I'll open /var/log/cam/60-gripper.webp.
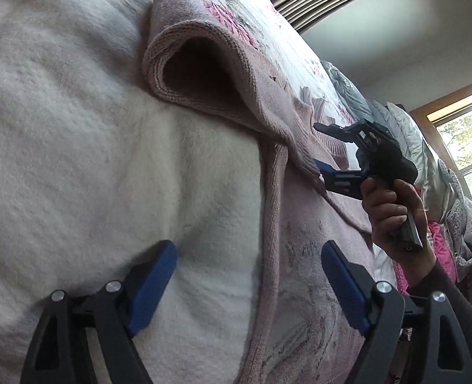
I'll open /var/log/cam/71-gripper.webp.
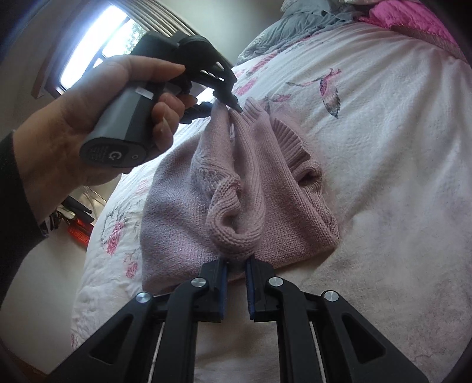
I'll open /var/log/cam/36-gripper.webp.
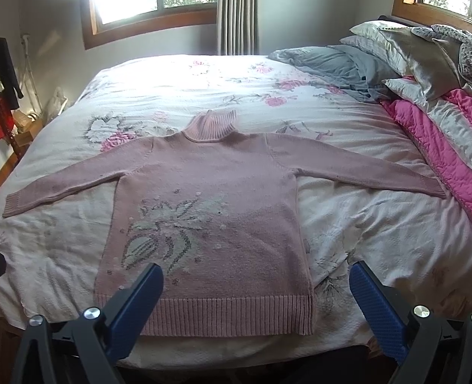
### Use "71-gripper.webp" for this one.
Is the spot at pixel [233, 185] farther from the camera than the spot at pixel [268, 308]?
Yep.

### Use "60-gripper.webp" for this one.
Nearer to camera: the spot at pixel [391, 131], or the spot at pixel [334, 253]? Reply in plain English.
The nearer to the camera, of the spot at pixel [391, 131] and the spot at pixel [334, 253], is the spot at pixel [334, 253].

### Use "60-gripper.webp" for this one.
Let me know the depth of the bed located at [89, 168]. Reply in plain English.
The bed located at [89, 168] is at a depth of 7.4 cm.

